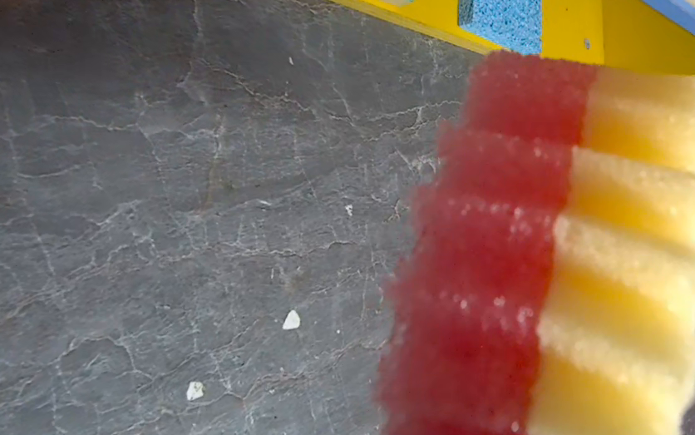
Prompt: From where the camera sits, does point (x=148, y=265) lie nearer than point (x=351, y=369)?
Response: Yes.

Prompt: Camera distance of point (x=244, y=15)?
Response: 0.287 meters.

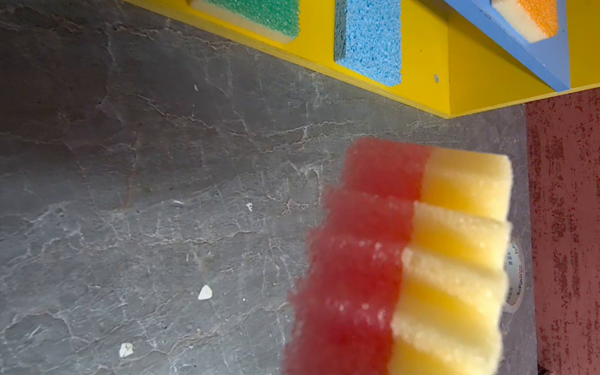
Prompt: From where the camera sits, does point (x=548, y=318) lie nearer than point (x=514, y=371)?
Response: No.

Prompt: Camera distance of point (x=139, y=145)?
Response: 0.234 meters.

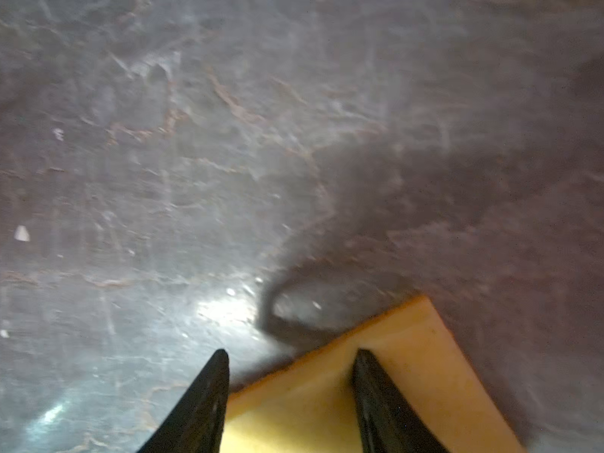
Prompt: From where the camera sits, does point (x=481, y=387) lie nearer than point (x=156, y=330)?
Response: Yes.

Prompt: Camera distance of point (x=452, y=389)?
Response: 0.094 meters.

